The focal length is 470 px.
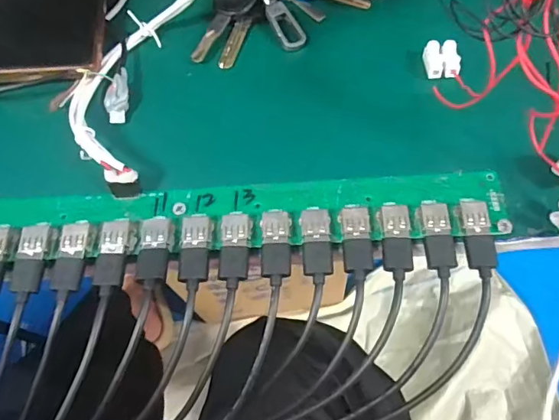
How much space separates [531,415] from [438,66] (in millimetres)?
766

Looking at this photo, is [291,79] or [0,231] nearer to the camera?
[0,231]

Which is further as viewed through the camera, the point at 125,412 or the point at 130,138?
the point at 125,412

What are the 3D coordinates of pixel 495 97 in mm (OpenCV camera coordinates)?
(121, -63, 260)

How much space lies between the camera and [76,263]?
234mm

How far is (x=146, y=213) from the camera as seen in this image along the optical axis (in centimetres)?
24.9

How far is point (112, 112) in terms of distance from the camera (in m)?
0.272

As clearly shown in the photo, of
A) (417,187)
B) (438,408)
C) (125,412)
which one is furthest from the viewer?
(438,408)

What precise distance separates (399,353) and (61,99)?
75.9cm

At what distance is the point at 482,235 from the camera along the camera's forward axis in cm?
23.1

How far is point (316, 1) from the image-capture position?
310 mm

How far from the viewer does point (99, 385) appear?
25.09 inches

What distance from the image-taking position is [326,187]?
0.819 feet

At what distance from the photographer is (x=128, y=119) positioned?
0.910 ft

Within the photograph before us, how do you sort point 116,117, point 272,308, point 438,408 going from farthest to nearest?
point 438,408
point 116,117
point 272,308

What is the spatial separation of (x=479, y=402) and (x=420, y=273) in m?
0.247

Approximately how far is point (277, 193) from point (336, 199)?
0.102 feet

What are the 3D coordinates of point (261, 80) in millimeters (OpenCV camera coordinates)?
(-11, -81, 293)

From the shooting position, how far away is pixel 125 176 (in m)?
0.240

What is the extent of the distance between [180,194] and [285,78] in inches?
4.00

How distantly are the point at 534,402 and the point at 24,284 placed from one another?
865 mm

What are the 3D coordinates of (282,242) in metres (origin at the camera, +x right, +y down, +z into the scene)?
(0.002, 0.016, 0.232)
